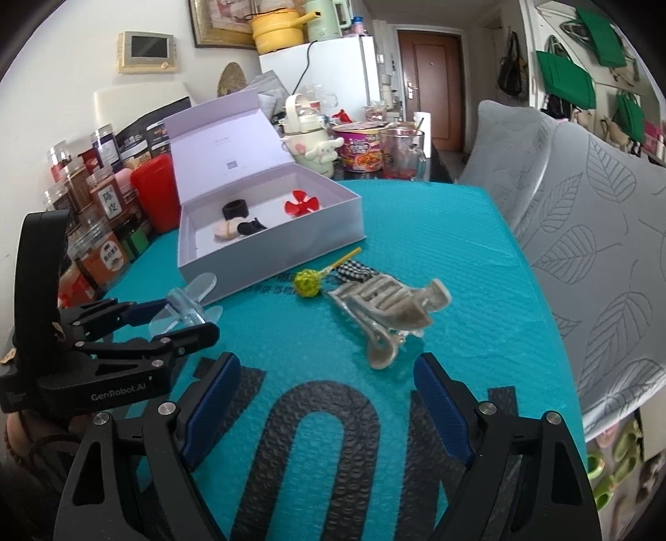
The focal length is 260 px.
Find the distance between pixel (475, 284) and the camera.
23.1 centimeters
What's the depth to pixel (389, 109)?
146.1 centimeters
Let me know how far beyond pixel (194, 326) pixel (473, 197) sits along the viewing direction.
18.3 centimeters
